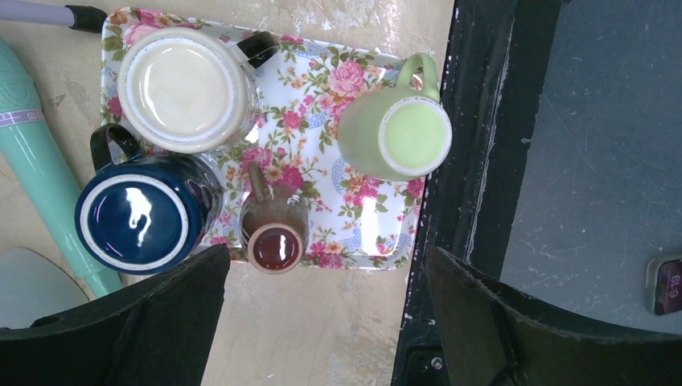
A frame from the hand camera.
**Question:** A robot computes the horizontal offset from the green mug at (394, 134) to the cream mug at (188, 94) in image pixels, with x increasing rightward. Is that offset positive or negative?
**Answer:** negative

**Question:** In a mirrored, selfie-style preview of this shot, which way from the dark blue mug at (148, 207) is the green mug at (394, 134): left or right?
**Answer:** left

